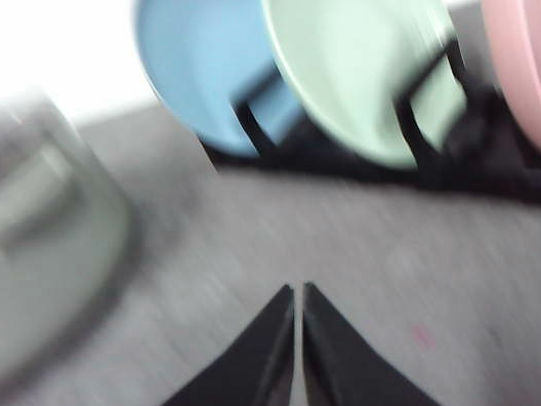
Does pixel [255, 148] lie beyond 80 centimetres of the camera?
no

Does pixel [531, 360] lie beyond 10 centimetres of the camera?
yes

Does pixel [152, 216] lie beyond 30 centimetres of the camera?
yes

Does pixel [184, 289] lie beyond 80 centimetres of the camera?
no

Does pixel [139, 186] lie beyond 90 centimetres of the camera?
no

